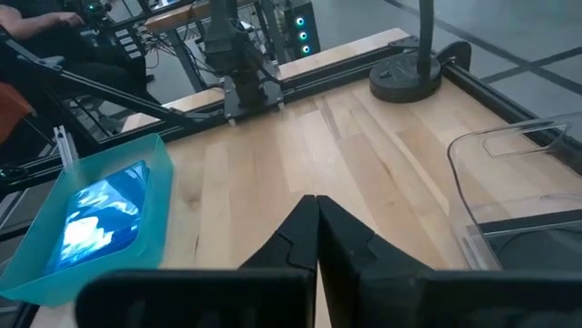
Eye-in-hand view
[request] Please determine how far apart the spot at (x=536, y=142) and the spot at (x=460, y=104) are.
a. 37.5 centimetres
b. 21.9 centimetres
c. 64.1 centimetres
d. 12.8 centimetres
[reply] d
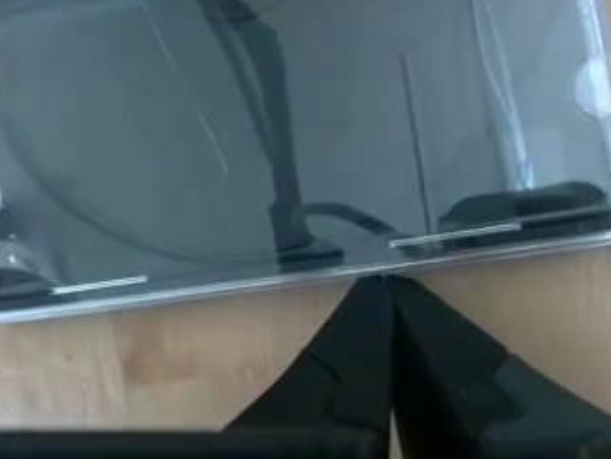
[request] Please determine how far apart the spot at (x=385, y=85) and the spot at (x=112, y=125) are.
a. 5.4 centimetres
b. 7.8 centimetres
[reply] a
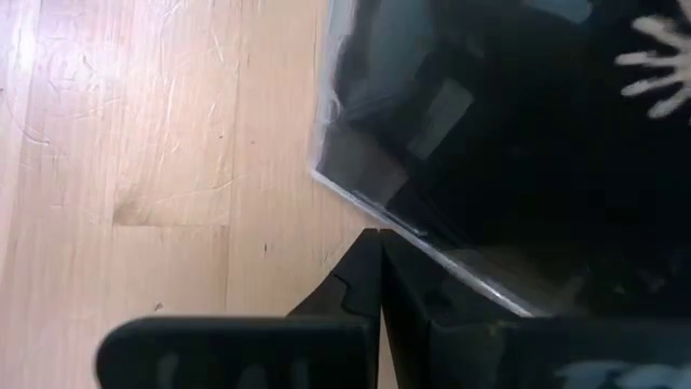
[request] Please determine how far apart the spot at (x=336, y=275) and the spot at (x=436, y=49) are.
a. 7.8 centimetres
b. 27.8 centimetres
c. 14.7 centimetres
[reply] a
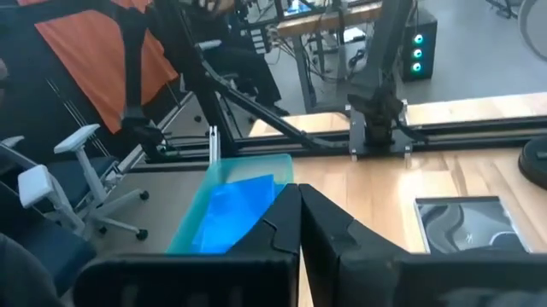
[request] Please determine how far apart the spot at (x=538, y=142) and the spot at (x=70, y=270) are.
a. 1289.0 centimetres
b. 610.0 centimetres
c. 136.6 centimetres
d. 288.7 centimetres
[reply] c
